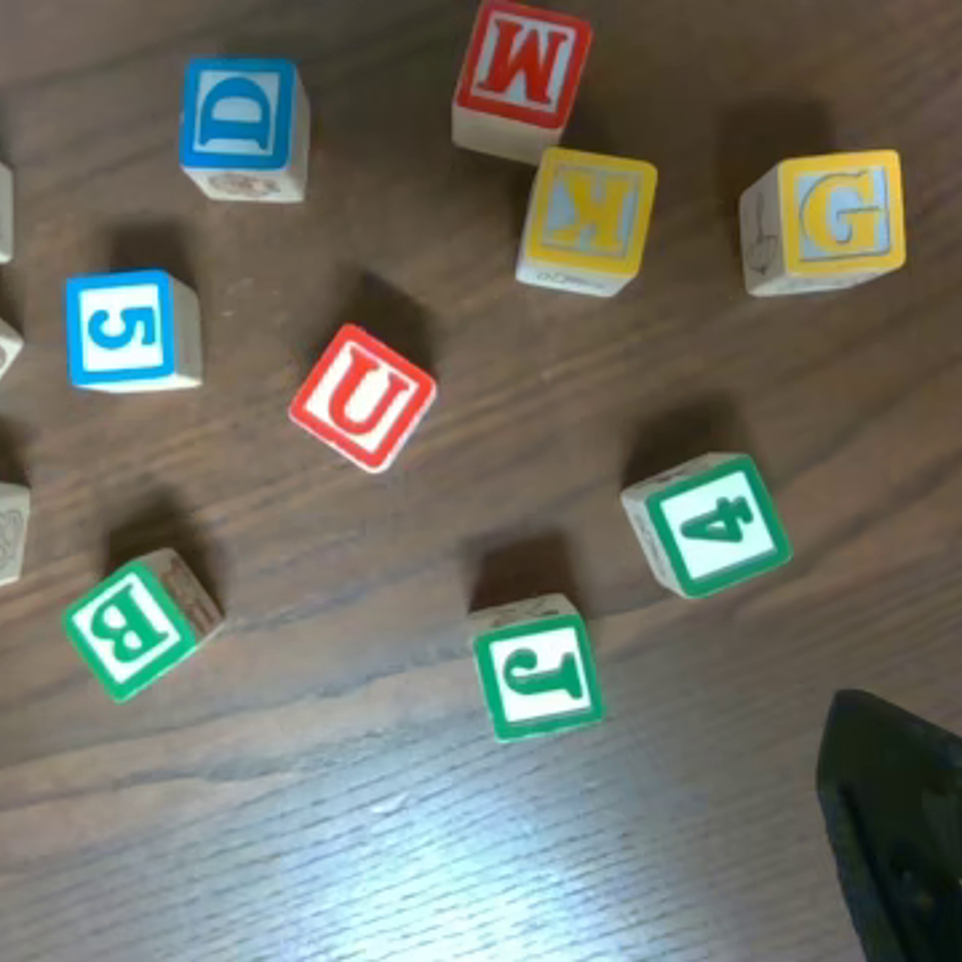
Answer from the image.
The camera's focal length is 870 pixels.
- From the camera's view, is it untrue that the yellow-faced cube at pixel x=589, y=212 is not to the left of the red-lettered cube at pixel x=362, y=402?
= no
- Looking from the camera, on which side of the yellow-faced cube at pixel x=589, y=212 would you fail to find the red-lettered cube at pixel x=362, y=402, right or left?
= right
